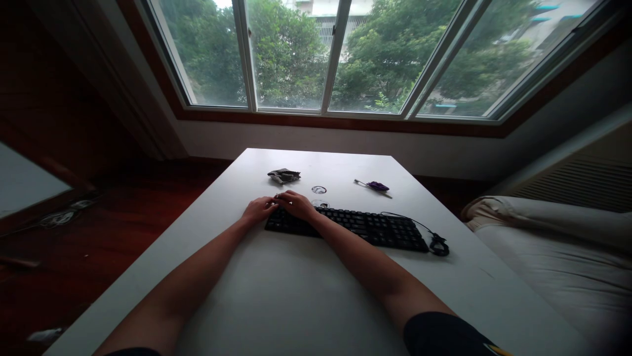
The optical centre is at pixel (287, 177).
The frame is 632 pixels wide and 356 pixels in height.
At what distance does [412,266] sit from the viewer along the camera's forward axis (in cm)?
37.4

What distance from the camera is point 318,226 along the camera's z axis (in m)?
0.401

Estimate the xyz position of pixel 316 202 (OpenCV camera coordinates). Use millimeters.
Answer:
(105, 123, 567)

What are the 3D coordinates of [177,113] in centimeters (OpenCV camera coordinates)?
(-124.1, -93.4, 171.6)

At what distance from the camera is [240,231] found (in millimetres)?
405

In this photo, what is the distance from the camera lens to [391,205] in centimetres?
56.0

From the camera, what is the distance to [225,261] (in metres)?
0.365

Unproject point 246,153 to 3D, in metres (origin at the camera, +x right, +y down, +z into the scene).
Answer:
(-0.263, -0.196, 0.970)

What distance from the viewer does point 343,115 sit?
4.938 feet

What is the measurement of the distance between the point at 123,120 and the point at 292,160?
2.031 metres

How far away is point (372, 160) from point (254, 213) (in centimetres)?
81.5

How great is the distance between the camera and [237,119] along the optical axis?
6.236 ft

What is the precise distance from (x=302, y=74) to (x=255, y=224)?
7715mm

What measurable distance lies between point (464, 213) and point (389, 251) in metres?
1.575

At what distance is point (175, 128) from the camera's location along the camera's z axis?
191.0 cm

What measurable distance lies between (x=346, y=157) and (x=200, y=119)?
1.812 metres

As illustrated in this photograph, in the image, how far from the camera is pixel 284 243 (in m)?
0.411
